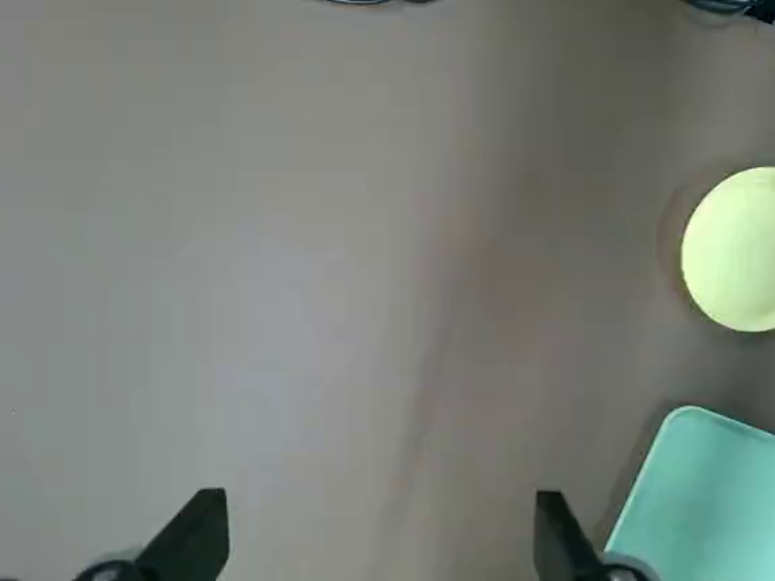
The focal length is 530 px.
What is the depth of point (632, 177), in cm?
59.0
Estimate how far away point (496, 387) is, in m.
0.617
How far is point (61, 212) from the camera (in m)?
0.563
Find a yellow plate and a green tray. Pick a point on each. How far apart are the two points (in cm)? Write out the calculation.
Yellow plate: at (762, 241), depth ~ 60.6 cm
Green tray: at (731, 503), depth ~ 65.2 cm
Difference in the image plane ~ 32.1 cm
Depth difference = 65.2 - 60.6 = 4.6 cm
Distance = sqrt(difference in the image plane**2 + depth difference**2) = sqrt(32.1**2 + 4.6**2) = 32.4 cm
